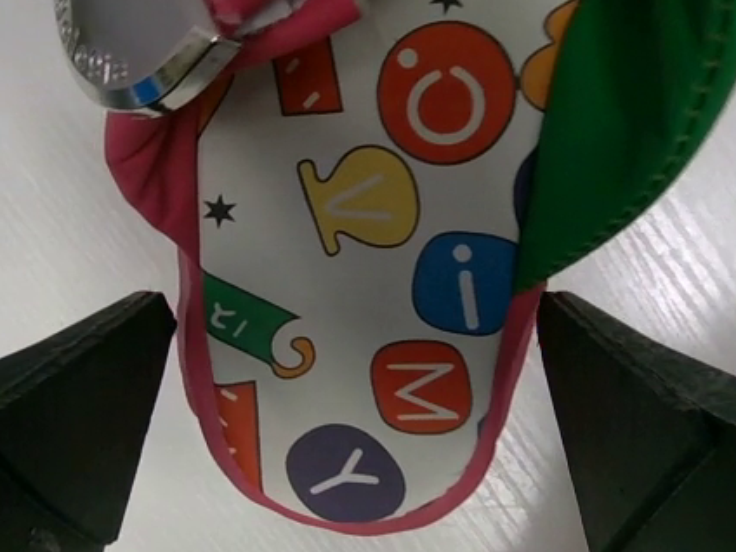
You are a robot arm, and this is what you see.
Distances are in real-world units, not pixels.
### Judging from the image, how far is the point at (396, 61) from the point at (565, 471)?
12.6 cm

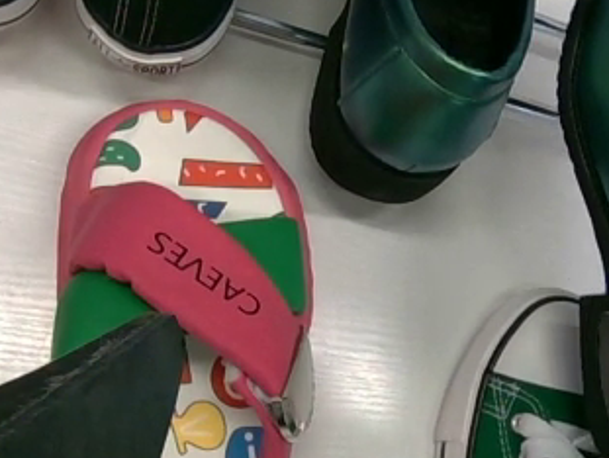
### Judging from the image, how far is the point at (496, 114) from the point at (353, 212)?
11.3 cm

